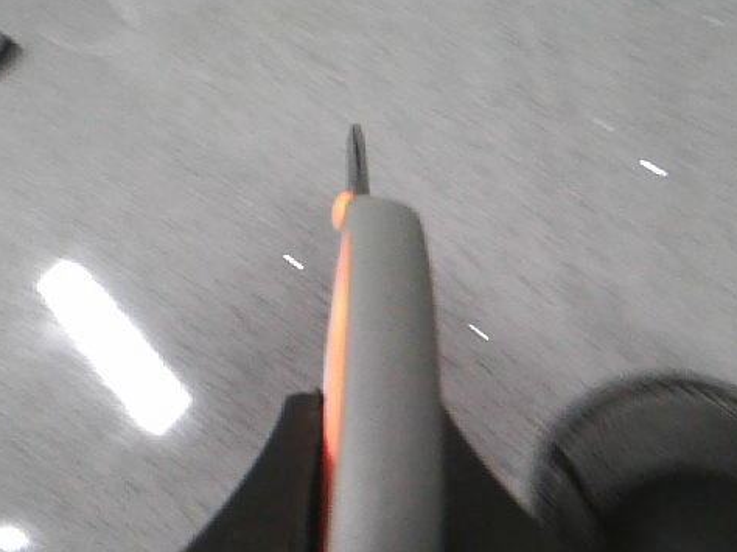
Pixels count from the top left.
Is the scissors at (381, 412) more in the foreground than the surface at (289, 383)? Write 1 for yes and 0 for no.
1
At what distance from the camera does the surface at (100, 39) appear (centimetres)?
74.3cm, roughly.
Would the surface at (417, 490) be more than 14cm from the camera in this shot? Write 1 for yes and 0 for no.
0
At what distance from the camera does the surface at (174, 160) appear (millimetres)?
Estimated at 589mm.
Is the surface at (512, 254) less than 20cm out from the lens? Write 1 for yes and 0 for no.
0
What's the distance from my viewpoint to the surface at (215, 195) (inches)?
Approximately 21.7in.
